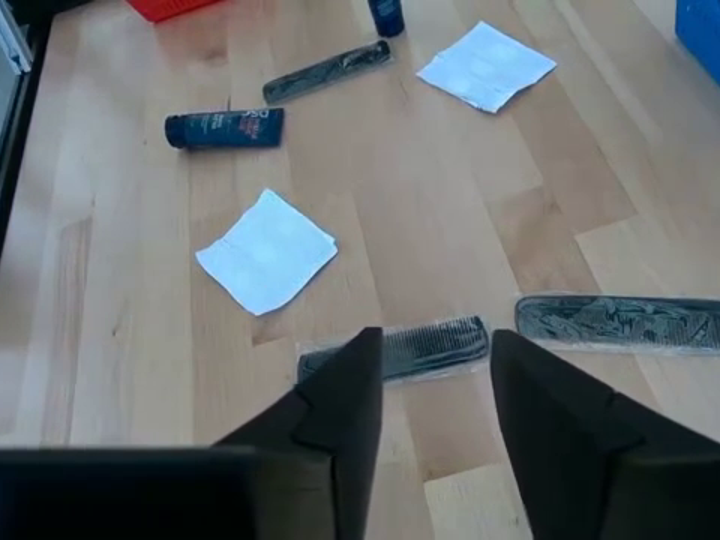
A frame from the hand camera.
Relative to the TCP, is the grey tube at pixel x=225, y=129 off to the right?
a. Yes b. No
b.
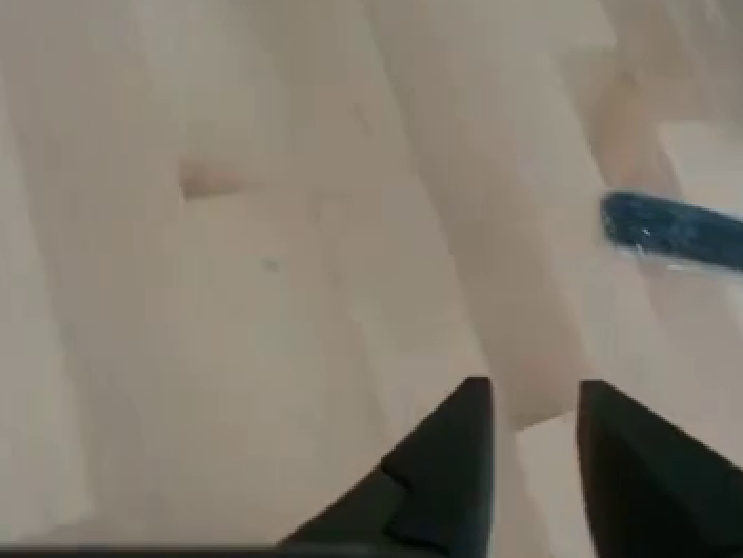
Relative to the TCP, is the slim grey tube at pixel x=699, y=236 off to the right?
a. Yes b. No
a.
